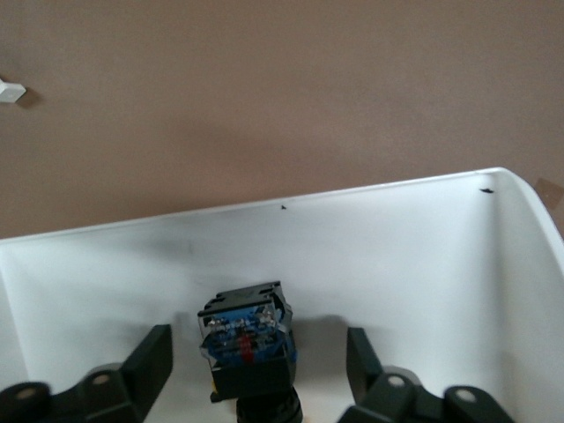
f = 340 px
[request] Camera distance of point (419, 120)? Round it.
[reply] 0.35 m from the camera.
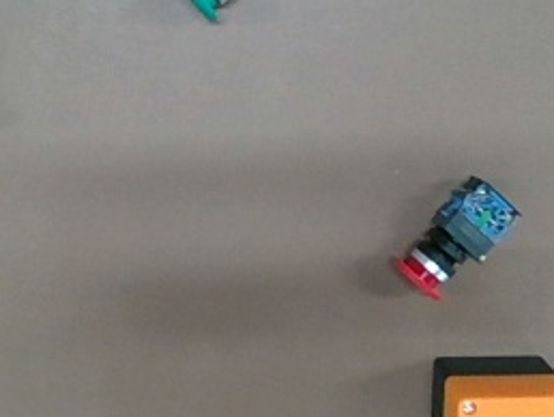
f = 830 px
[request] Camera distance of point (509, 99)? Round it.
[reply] 0.54 m from the camera.
